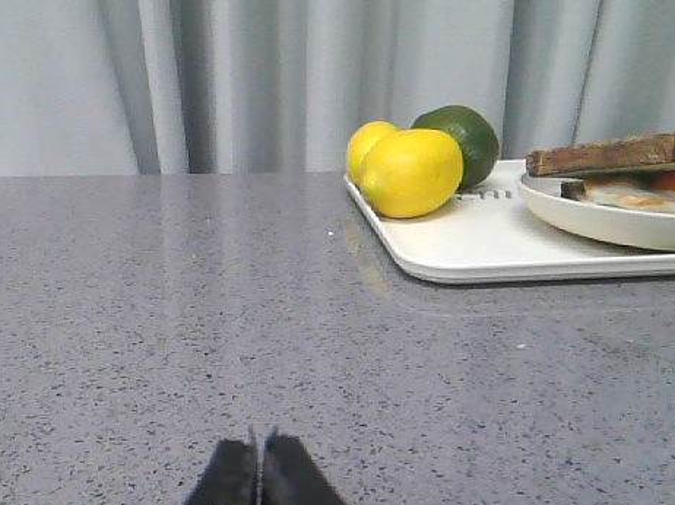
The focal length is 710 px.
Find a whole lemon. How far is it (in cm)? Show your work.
Location: (414, 168)
Edge pixels: (363, 172), (462, 172)
Size in the image = 462 - 363 = 99 px
Physical size ~ 7.3 cm
Distance = focal length * physical size / size in the image = 710 * 7.3 / 99 = 52.4 cm
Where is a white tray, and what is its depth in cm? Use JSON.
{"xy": [481, 237], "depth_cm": 48.7}
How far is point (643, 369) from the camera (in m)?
0.31
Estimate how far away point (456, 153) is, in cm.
52.2
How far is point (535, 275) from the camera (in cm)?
40.4
